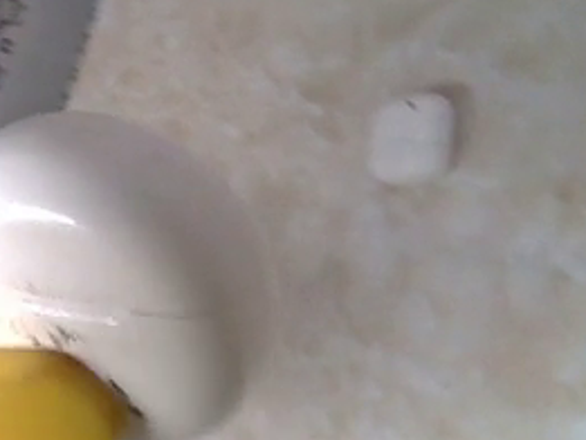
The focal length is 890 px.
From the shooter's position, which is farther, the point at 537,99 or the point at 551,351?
the point at 537,99

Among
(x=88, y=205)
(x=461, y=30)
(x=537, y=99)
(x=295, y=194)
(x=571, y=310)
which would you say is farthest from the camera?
(x=295, y=194)

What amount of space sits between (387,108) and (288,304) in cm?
12.3

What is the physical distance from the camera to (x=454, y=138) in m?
0.465

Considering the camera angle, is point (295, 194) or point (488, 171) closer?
point (488, 171)

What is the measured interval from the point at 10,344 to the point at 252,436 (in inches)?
15.84

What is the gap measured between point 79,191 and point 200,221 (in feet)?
0.053

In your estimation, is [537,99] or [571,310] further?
[537,99]

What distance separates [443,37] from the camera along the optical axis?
0.488m

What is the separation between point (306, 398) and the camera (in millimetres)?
486

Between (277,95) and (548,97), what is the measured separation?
18.3cm

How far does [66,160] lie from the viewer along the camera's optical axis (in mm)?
108

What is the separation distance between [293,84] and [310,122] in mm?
34

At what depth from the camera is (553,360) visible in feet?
1.314

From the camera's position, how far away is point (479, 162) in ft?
1.484

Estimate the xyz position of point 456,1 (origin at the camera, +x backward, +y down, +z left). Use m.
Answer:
(-0.487, -0.115, -0.084)

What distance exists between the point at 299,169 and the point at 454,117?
103 mm

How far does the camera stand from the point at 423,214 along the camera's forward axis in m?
0.467

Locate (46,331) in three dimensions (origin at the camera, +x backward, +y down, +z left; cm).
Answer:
(-11.3, 1.5, 3.3)

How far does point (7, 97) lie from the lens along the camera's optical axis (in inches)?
30.66

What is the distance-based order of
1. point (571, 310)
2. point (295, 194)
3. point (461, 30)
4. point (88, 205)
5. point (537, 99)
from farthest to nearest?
point (295, 194) → point (461, 30) → point (537, 99) → point (571, 310) → point (88, 205)

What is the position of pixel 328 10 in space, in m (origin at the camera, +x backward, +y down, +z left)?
(-0.553, -0.127, -0.020)

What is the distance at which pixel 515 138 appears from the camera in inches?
17.42
